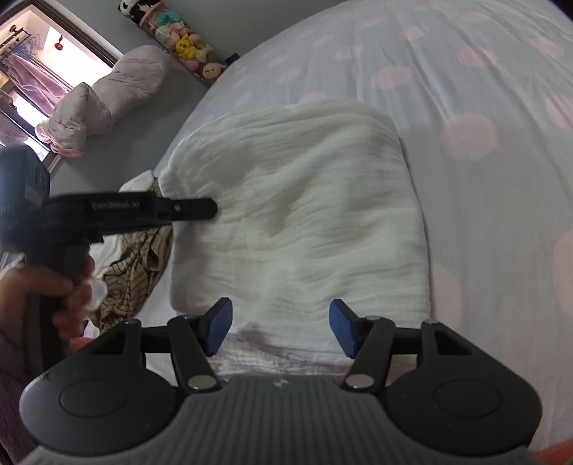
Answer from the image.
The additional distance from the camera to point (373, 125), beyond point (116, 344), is 11 cm.
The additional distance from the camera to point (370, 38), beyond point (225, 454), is 37 cm.
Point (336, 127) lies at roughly 18 cm from the camera.
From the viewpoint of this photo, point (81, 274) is 16 cm away.
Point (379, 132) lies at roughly 18 cm from the camera.
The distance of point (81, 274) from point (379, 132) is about 26 cm.
